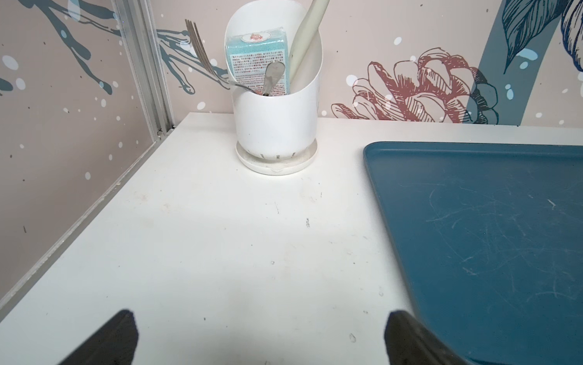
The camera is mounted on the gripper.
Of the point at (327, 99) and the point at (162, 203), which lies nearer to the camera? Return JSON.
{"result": "point at (162, 203)"}
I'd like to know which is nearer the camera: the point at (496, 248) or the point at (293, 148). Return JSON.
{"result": "point at (496, 248)"}
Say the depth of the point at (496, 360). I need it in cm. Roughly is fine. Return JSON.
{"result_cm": 19}
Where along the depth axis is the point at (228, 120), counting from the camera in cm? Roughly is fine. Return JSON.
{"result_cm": 47}
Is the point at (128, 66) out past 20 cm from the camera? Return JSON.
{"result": true}
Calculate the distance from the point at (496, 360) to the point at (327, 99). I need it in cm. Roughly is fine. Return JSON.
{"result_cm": 38}
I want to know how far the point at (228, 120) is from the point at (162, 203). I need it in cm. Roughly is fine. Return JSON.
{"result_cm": 22}
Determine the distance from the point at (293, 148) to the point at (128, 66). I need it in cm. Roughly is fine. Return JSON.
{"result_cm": 32}
